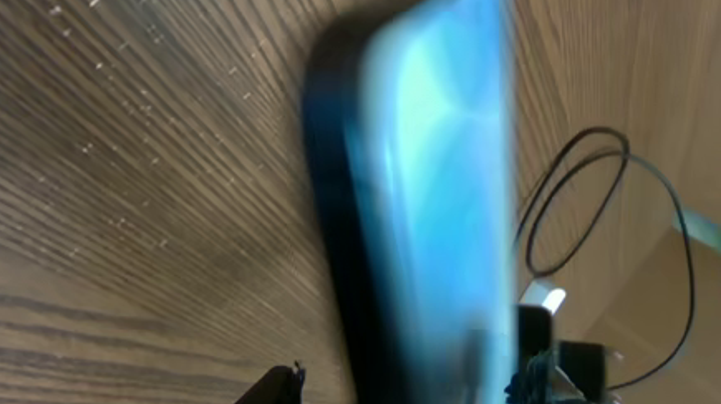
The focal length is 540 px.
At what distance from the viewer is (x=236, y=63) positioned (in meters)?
0.209

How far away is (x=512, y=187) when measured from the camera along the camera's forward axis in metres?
0.419

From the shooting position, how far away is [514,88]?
0.348m

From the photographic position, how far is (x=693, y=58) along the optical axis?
1.838 feet

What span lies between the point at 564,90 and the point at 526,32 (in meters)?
0.091

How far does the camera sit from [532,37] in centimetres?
33.3

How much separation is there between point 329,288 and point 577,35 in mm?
244

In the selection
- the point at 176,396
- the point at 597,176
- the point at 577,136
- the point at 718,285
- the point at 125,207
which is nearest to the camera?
the point at 125,207

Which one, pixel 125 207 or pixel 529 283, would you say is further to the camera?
pixel 529 283

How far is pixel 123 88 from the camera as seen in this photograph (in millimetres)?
187

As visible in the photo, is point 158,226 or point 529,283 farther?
point 529,283

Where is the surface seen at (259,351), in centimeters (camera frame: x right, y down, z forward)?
(-5.7, 8.6, 31.2)

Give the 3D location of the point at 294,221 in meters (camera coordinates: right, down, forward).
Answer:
(-0.033, 0.010, 0.276)

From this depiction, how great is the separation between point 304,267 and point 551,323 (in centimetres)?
14.2

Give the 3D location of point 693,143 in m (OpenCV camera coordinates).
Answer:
(0.476, -0.084, 0.737)

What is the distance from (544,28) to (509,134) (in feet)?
0.245

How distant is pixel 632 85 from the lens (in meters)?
0.480

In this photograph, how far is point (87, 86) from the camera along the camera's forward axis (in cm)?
17.9

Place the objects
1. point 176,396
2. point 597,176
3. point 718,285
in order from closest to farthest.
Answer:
point 176,396, point 597,176, point 718,285

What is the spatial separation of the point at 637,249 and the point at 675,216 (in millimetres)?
142

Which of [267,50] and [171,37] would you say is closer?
[171,37]

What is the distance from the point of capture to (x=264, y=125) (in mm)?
233

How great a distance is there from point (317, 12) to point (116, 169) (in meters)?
0.099
